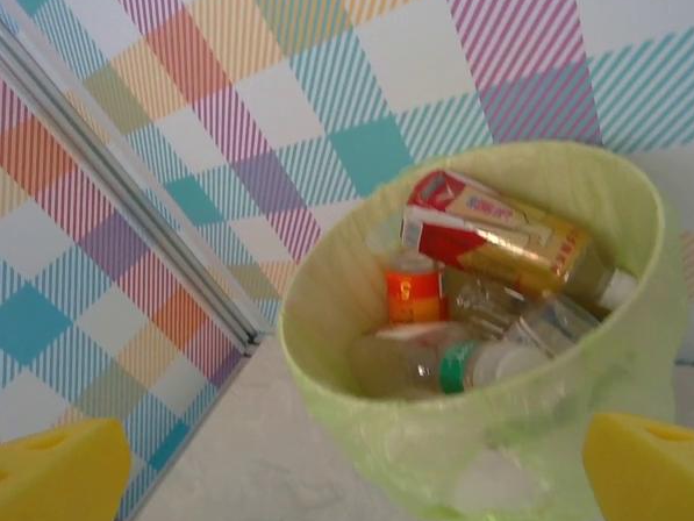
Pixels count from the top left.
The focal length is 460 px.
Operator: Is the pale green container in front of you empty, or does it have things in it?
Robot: It has things in it
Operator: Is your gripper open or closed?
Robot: Open
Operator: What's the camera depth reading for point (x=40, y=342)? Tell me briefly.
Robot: 0.662 metres from the camera.
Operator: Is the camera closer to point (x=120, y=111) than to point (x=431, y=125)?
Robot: No
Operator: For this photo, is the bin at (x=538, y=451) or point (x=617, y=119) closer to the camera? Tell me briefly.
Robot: Closer: the bin at (x=538, y=451)
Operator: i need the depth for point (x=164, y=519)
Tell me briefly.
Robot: Estimated at 0.643 metres.
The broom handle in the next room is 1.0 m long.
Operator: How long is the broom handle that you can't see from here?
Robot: The broom handle is 1.0 m long.
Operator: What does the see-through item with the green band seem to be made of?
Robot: It seems to be made of clear plastic.
